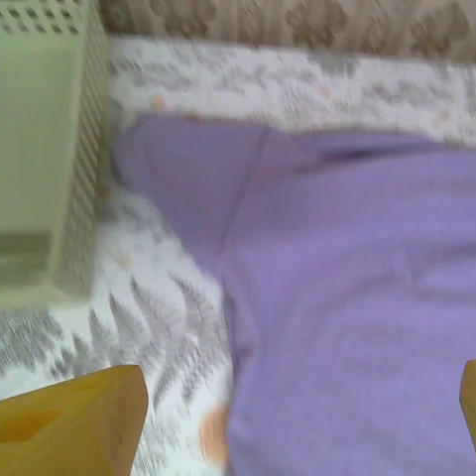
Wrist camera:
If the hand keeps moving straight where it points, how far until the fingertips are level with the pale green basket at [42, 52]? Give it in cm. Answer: Something like 34.4 centimeters.
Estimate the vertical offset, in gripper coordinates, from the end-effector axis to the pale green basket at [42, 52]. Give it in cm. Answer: Shift 7.3 centimeters up.
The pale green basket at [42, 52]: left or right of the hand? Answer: Left for the pale green basket at [42, 52].
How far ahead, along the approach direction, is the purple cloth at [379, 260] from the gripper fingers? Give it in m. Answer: Something like 0.231 meters.
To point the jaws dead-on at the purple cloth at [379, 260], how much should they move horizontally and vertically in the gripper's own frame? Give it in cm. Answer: Move 7.1 centimeters right and 9.5 centimeters down.
